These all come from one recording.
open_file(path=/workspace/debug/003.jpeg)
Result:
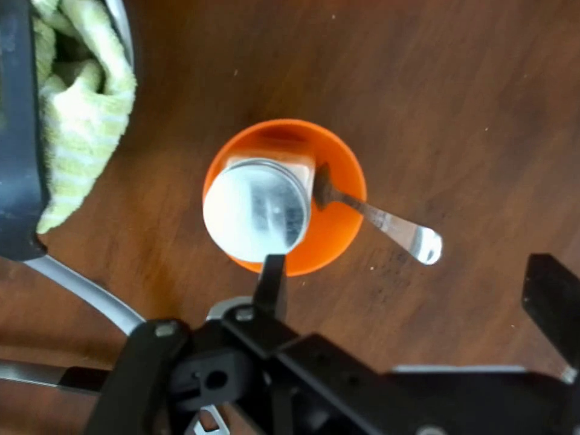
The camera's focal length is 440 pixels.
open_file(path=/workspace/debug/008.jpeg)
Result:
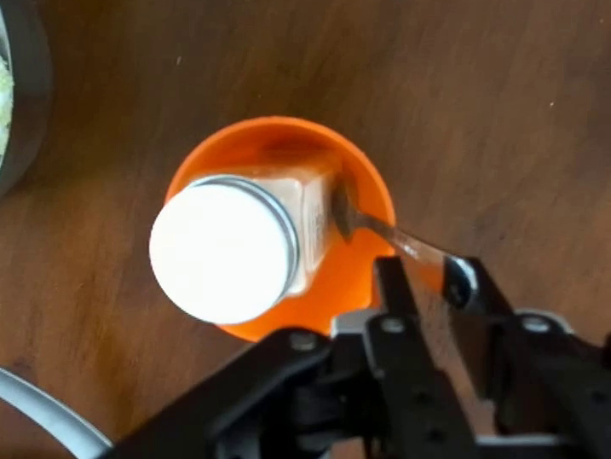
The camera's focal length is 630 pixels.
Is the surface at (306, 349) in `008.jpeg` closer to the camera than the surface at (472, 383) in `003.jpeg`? no
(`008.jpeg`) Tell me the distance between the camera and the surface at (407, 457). 82 mm
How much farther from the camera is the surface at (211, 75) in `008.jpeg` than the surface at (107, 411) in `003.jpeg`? 194 mm
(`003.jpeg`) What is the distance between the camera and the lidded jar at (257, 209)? 197 mm
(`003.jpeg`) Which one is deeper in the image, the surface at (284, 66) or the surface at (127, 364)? the surface at (284, 66)
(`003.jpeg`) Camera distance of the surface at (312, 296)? 323 mm
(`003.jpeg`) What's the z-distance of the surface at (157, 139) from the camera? 283 mm
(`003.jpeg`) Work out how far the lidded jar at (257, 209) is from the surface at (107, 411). 120 mm
